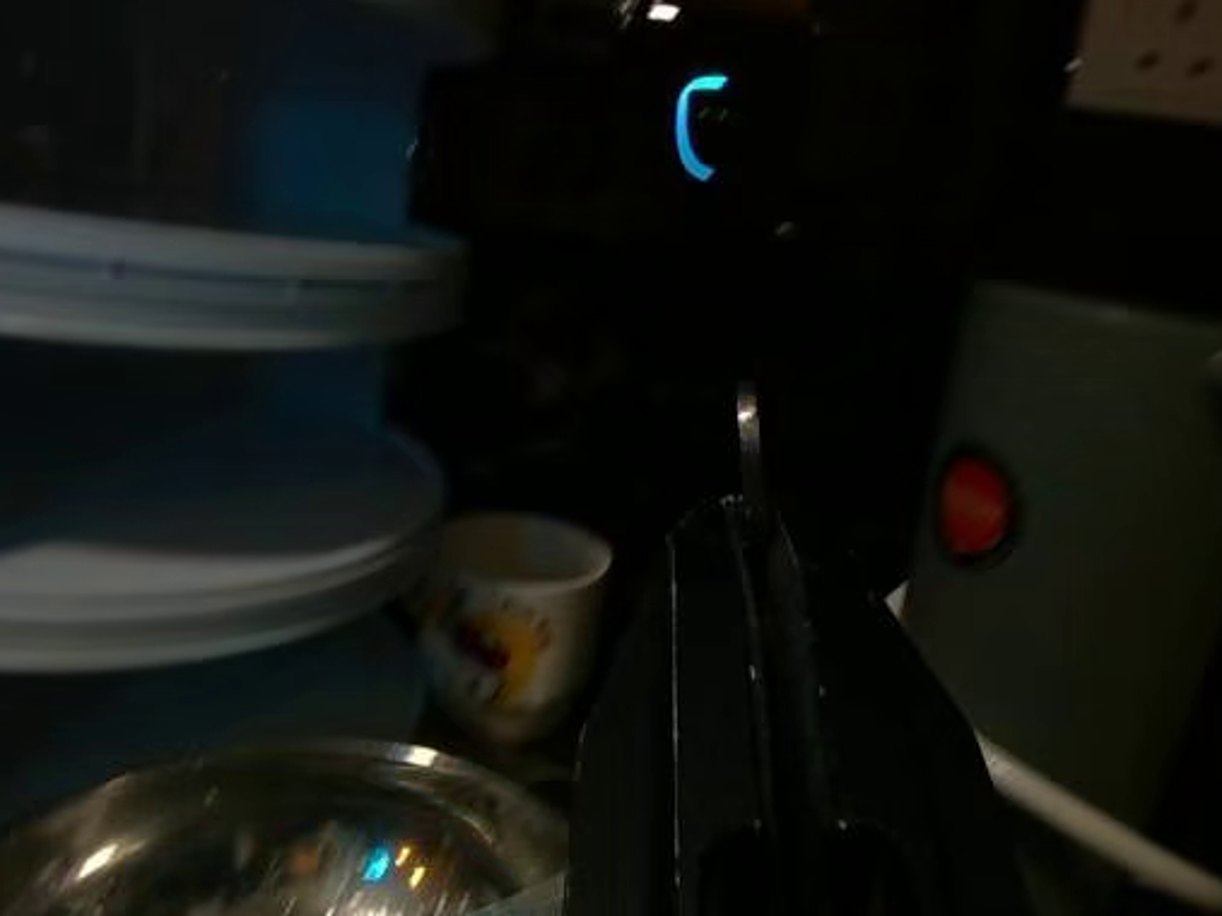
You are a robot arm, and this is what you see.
Query: How wide should I open the fingers to get around the small printed cup at (512, 611), in inches? Round it.
Result: 3 in
Query: I want to know how far the small printed cup at (512, 611) is from the camera. Report lengths in inches. Round it.
Result: 16 in
Query: How long does the small printed cup at (512, 611) measure from end to end, in inches? Round it.
Result: 4 in
